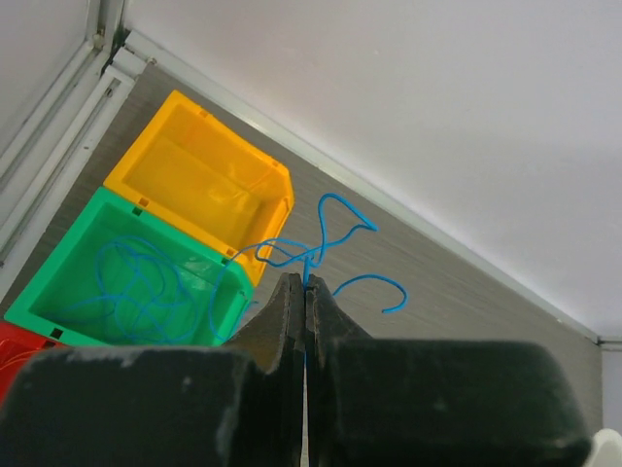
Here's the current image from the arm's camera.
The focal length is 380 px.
1. Report the depth value at the red plastic bin near 20,344.
27.2 cm
2. I need the length of the orange-yellow bin near 189,170.
18.1 cm
3. Estimate the camera's range to the orange-yellow bin near 189,170.
43.8 cm
